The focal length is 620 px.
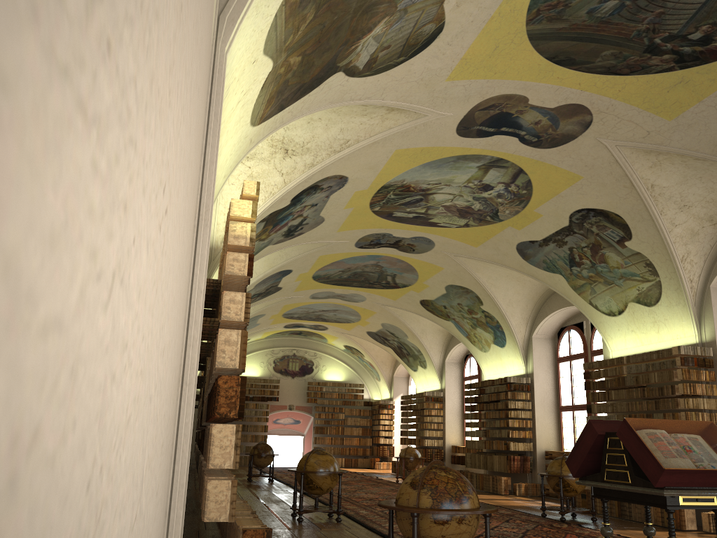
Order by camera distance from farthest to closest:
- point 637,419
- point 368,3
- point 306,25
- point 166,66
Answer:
point 637,419 → point 368,3 → point 306,25 → point 166,66

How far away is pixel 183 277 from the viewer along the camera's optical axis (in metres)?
2.92

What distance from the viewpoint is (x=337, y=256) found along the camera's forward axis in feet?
66.3

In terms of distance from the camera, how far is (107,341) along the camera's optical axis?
707mm

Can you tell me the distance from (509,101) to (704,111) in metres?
3.20

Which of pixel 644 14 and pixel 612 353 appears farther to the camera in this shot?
pixel 612 353

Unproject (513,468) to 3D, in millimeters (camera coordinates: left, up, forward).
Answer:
(-5070, -6129, 20294)

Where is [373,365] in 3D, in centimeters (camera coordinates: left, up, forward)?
(-89, -494, 3659)

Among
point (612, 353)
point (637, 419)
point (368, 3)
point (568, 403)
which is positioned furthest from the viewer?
point (568, 403)

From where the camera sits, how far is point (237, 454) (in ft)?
23.2

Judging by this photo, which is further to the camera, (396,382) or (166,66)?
(396,382)

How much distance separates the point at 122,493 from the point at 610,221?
48.5 ft

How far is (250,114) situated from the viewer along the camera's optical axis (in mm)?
6551

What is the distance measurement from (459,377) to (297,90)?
23.2 meters

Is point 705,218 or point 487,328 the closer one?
point 705,218

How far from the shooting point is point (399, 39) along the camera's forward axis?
806 cm

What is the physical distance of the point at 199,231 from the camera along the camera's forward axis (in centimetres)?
389

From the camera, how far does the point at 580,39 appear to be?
9219 mm

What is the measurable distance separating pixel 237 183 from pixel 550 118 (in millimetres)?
5904

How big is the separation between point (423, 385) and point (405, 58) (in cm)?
2406

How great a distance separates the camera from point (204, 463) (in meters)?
10.6

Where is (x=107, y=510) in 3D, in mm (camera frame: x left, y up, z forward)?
(344, -313, 850)

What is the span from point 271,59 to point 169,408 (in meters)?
4.24
